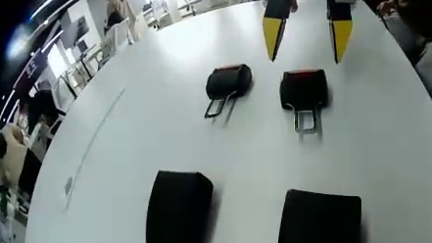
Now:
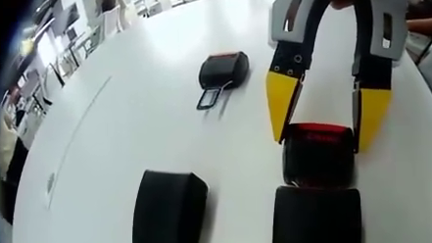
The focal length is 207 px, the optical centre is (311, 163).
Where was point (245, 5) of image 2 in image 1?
[251, 15]
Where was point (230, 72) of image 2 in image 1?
[234, 82]
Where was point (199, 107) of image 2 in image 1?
[206, 115]
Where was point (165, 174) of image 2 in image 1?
[175, 174]
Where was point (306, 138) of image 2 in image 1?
moved
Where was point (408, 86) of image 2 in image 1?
[406, 88]
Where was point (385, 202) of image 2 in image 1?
[376, 200]
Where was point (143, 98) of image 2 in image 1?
[156, 107]
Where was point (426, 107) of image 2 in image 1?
[423, 108]
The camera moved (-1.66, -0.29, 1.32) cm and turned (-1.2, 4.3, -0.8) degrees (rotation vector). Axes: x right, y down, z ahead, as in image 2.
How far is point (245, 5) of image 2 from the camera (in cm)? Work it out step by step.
In image 1: (251, 15)
Lens distortion: too large to triangulate
Depth ≈ 35.5 cm
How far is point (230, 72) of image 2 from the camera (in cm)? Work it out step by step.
In image 1: (234, 82)
Lens distortion: too large to triangulate
Depth ≈ 18.0 cm
